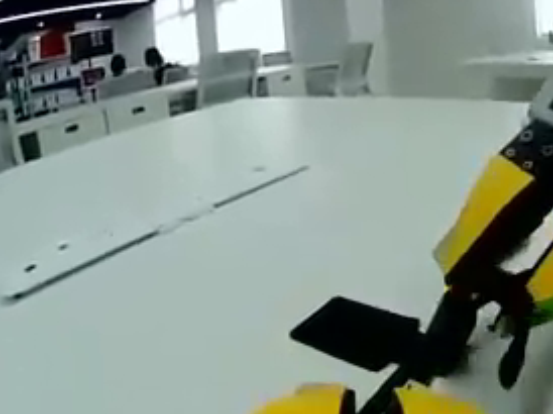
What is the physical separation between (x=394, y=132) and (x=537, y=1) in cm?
451.9

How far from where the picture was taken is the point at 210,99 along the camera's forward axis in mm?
2554

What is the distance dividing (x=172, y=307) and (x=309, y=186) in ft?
0.587

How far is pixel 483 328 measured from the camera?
152mm

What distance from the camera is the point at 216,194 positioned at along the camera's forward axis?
0.369 m

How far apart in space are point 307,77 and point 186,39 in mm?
3562

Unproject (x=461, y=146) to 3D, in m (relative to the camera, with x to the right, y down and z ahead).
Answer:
(0.188, -0.062, 0.404)

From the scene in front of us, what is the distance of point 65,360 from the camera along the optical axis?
6.92 inches

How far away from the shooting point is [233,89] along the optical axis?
2633mm

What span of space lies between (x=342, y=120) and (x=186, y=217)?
36.3 centimetres

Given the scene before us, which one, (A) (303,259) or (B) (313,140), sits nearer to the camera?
(A) (303,259)

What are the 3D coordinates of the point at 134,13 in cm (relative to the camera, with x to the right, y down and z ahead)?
(-247.1, -308.8, 623.9)

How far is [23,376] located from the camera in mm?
165

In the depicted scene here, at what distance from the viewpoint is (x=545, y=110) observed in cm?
13.6

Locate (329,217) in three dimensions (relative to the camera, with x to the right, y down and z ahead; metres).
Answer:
(0.036, 0.007, 0.289)

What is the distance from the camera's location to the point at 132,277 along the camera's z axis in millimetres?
247

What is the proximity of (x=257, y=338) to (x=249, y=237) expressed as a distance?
0.354ft

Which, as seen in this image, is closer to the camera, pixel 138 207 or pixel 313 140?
pixel 138 207

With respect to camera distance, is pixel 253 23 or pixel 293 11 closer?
pixel 293 11

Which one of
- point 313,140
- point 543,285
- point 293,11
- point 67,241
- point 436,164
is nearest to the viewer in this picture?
point 543,285

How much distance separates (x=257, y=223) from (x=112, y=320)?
0.128m

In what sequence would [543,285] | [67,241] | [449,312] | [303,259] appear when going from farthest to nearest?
[67,241], [303,259], [449,312], [543,285]

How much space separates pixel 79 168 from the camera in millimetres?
590
